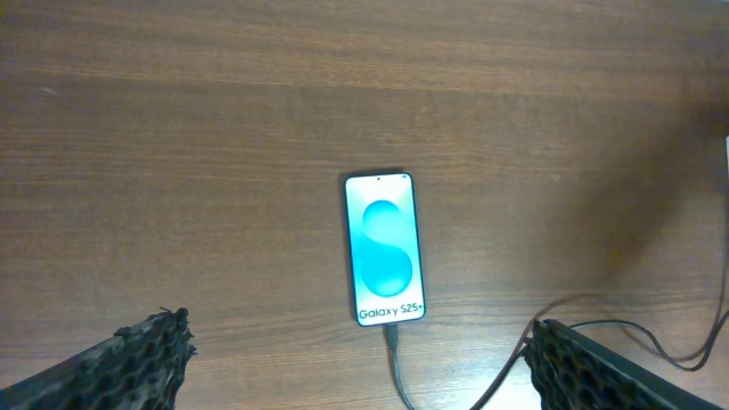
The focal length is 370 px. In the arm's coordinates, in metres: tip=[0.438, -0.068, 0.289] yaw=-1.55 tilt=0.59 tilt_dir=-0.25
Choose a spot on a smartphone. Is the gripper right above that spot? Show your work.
Smartphone: at (388, 289)
Spot straight below the gripper: (312, 267)
Error right in the picture ~ 0.082 m
Error up in the picture ~ -0.023 m
Picture right, in the arm's axes = (cos(yaw), sin(yaw)) = (cos(-1.55), sin(-1.55)) = (0.021, -1.000)
Picture up, in the arm's axes = (-sin(yaw), cos(yaw)) = (1.000, 0.021)
Move = error right * picture right + error up * picture up = 0.082 * (0.021, -1.000) + (-0.023) * (1.000, 0.021) = (-0.021, -0.082) m
New position = tip + move = (0.438, -0.068) + (-0.021, -0.082) = (0.417, -0.150) m
Length of the move = sqrt((-0.021)**2 + (-0.082)**2) = 0.085 m
Lined up (within 0.02 m)? 0.085 >= 0.02, so no
